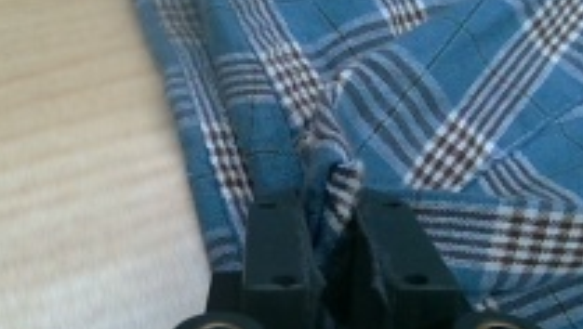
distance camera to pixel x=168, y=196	0.123 meters
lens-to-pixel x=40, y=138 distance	0.133 meters
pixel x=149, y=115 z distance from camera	0.136 meters
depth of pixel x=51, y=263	0.115 meters
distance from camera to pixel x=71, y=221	0.121 meters
